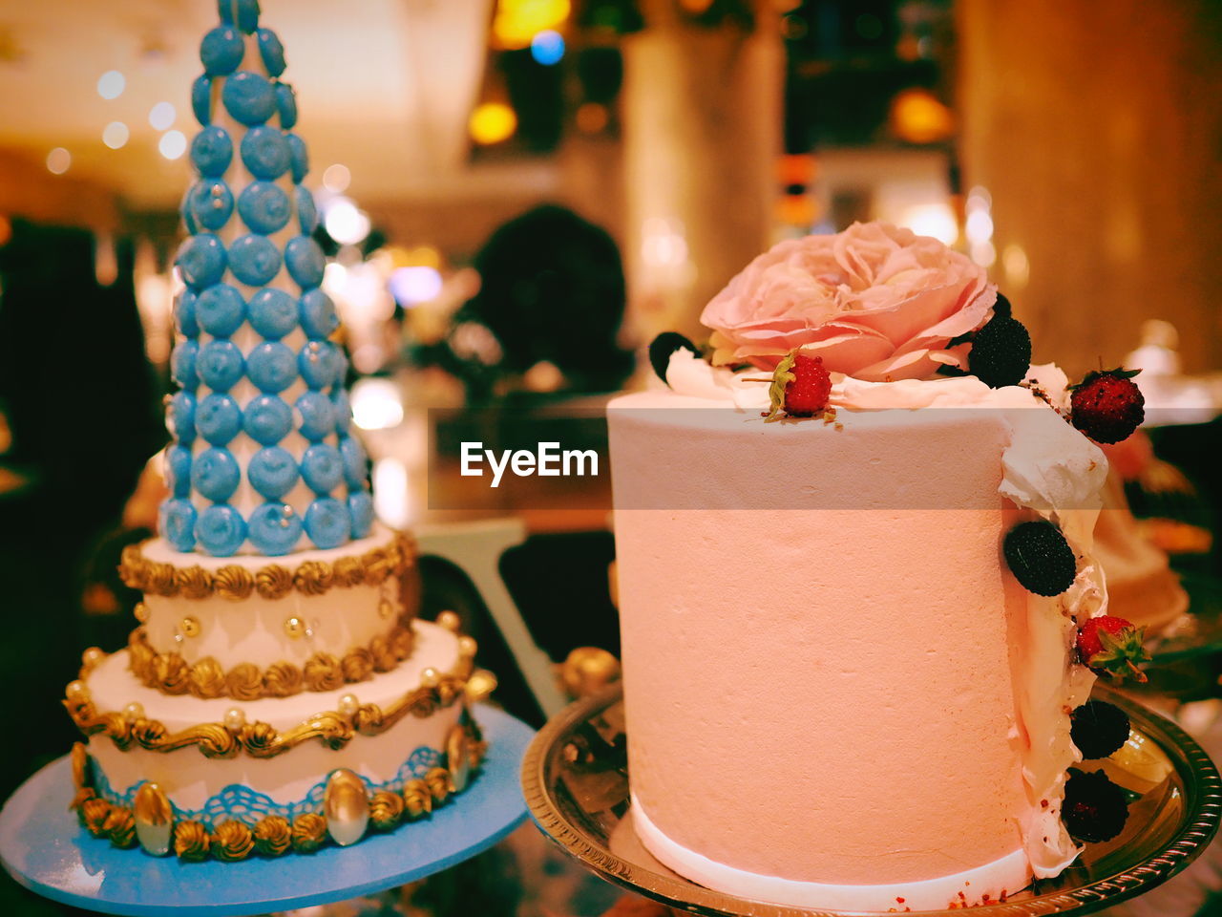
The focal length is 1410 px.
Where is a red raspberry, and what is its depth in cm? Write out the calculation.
Location: (1107, 405)
Edges: (1072, 422), (1140, 390)
Size in the image = √((1140 − 1072)² + (422 − 390)²) = 75 px
Real size ≈ 2.9 cm
Distance = focal length × real size / size in the image = 1410 × 2.9 / 75 = 54.5 cm
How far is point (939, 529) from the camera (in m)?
0.536
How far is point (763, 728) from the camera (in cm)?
55.6
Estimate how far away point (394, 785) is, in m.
0.674
